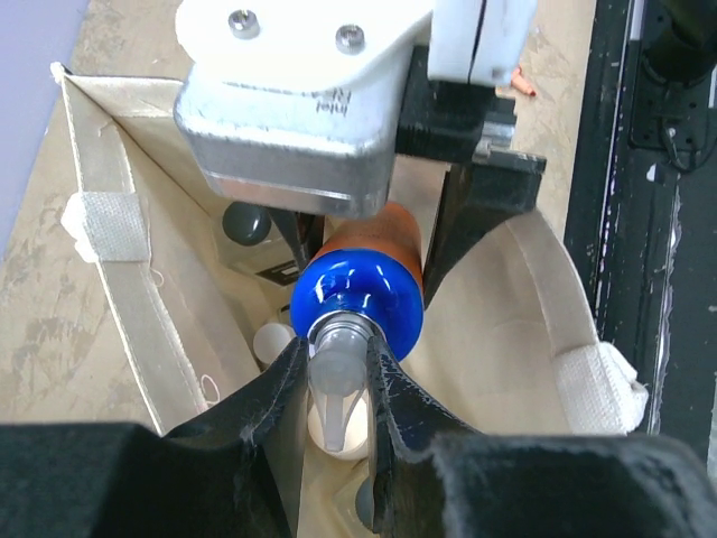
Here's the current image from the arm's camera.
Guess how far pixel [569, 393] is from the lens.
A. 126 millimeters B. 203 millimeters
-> B
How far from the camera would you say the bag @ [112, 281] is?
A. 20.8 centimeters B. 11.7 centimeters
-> A
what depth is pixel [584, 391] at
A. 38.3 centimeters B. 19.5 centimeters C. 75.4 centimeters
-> B
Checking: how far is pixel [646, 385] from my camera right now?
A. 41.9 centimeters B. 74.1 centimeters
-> A
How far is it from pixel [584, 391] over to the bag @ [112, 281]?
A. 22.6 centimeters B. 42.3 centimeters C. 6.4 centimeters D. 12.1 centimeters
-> A
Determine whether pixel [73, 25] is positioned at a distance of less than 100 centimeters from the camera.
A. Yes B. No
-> A
